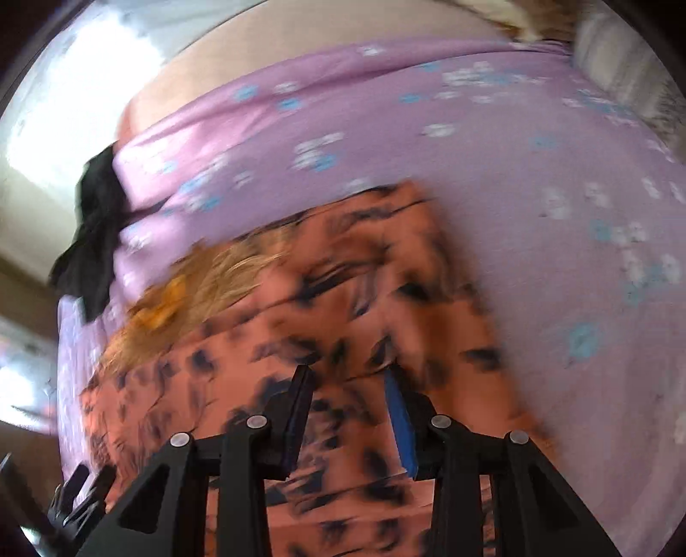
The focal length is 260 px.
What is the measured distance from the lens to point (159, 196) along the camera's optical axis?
0.301 meters

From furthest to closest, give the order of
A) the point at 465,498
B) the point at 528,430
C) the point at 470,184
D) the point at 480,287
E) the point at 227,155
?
1. the point at 227,155
2. the point at 470,184
3. the point at 480,287
4. the point at 528,430
5. the point at 465,498

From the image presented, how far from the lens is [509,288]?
118 mm

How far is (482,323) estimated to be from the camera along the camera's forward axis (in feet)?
0.380

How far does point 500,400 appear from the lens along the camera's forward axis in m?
0.098

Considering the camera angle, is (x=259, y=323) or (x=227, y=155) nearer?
(x=259, y=323)

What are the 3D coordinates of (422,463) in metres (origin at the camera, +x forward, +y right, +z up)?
(0.064, 0.022, -0.047)

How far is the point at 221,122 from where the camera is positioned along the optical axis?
0.251 metres

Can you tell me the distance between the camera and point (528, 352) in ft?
0.339

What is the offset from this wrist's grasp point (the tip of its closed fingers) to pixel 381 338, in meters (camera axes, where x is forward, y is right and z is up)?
(-0.005, 0.015, 0.019)

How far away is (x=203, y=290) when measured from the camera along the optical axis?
0.176 meters

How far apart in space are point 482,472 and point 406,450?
0.027 m

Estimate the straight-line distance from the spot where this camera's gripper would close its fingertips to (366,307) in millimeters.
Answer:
35

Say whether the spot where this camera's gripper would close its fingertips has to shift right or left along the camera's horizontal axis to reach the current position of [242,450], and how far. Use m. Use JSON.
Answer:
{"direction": "left", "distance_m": 0.031}

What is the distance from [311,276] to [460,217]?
0.314ft

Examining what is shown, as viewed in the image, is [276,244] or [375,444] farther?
[276,244]

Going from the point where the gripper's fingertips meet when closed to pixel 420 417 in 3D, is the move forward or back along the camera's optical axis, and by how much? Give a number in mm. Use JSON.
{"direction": "back", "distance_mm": 49}

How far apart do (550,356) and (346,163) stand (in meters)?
0.194

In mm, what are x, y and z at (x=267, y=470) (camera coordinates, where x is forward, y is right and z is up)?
(63, -23, -49)

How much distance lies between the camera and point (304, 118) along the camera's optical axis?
9.25 inches

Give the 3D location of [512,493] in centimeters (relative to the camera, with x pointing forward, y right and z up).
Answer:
(4.6, 4.4, -5.1)

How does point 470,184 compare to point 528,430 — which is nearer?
point 528,430

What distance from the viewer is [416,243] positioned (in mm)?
136

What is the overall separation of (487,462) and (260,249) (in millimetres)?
173

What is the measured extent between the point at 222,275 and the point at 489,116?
0.858 feet

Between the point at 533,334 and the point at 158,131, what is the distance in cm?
45.2

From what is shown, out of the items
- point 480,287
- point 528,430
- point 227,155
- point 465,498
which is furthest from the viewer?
point 227,155
